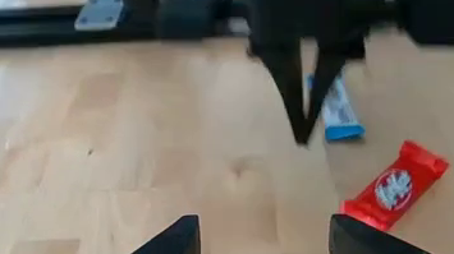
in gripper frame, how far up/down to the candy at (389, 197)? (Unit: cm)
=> 6 down
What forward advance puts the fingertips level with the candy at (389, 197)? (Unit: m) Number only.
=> 0.18
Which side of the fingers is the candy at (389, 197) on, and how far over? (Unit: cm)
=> 11 to the right
